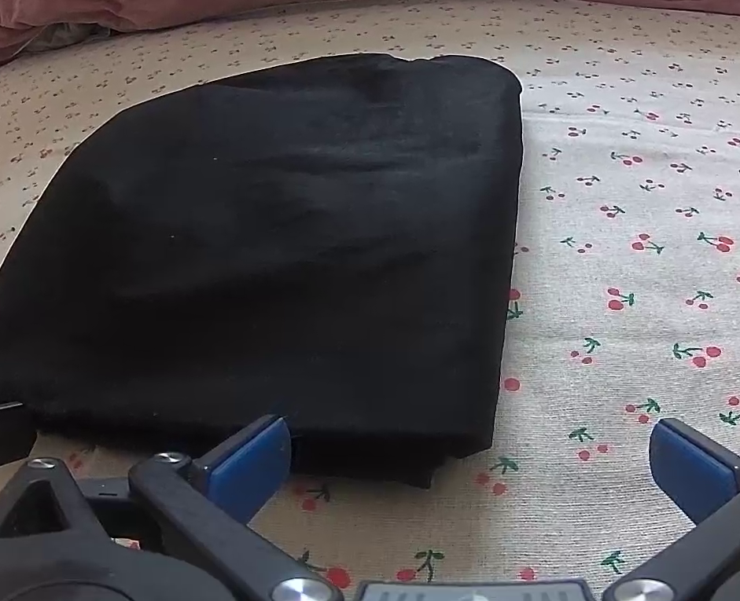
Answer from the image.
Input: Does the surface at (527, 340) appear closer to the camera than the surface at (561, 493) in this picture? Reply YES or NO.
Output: NO
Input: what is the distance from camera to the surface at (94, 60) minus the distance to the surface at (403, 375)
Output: around 44 centimeters
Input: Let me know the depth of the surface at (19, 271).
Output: around 23 centimeters
